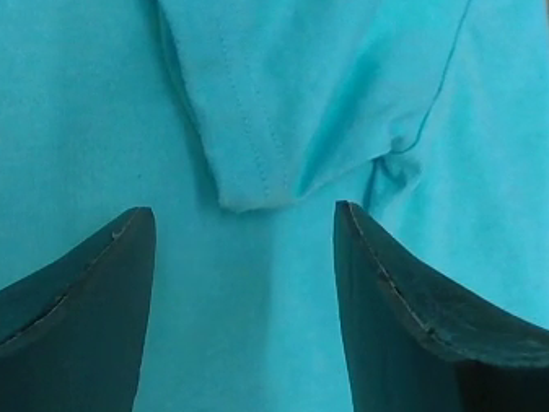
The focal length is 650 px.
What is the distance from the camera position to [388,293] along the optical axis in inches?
3.67

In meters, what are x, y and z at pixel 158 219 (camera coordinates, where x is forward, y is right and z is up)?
(0.178, -0.032, -0.003)

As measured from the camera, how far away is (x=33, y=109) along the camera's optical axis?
16.0cm

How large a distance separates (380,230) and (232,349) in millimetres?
82

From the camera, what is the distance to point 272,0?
179mm

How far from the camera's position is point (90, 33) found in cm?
16.4

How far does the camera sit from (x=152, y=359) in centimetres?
18.2

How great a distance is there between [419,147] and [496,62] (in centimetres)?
4.3

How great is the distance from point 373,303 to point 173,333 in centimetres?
9.8

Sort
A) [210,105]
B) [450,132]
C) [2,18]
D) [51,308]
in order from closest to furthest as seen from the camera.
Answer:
[51,308], [2,18], [210,105], [450,132]

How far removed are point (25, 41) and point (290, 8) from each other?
7.3 centimetres

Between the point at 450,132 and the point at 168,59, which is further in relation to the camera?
the point at 450,132

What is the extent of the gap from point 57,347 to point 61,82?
0.098 meters

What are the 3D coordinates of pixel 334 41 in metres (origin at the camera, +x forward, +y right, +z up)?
(0.188, 0.018, 0.049)

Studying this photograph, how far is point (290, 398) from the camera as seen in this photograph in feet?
0.660

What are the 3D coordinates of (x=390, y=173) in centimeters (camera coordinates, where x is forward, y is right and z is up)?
(20.6, 3.7, 1.1)

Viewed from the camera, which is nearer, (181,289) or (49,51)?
(49,51)

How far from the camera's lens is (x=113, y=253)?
11.2cm

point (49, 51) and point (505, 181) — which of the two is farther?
point (505, 181)

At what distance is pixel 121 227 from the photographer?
128 millimetres

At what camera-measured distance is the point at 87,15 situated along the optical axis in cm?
16.3

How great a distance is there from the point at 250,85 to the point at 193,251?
0.163 ft

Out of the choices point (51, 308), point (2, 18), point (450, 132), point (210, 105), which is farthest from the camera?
point (450, 132)
